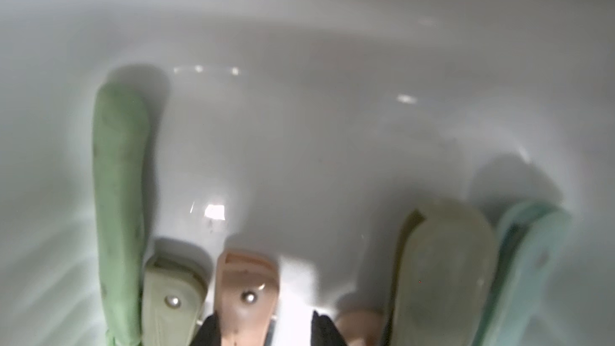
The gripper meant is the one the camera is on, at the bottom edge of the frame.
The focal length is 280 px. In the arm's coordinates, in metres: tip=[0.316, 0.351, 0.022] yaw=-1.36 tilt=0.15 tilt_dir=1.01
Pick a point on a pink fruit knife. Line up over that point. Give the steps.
Pink fruit knife: at (246, 316)
Spot straight below the gripper: (273, 324)
Gap right in the image: about -0.009 m
Gap up in the image: about 0.003 m
Image right, in the arm's axes = (cos(yaw), sin(yaw)) = (cos(-1.36), sin(-1.36)) = (0.209, -0.978)
Image up, in the arm's axes = (-sin(yaw), cos(yaw)) = (0.978, 0.209)
Move = gap right * image right + gap up * image up = -0.009 * (0.209, -0.978) + 0.003 * (0.978, 0.209) = (0.001, 0.009) m
Target = tip + move = (0.316, 0.351) + (0.001, 0.009) = (0.317, 0.360) m
Length of the move = sqrt(0.001^2 + 0.009^2) = 0.009 m
Lined up before the move (within 0.02 m)? 0.009 < 0.02, so yes
